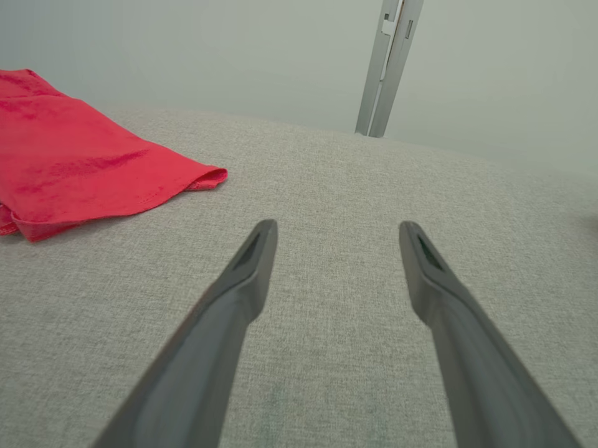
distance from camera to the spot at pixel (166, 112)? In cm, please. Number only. 41.5
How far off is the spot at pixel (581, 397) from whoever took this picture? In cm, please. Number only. 16.4
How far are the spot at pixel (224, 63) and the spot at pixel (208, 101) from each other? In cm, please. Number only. 10.2
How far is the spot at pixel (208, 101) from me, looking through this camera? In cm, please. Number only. 74.5
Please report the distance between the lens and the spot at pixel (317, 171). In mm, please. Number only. 317
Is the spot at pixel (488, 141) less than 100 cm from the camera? Yep.
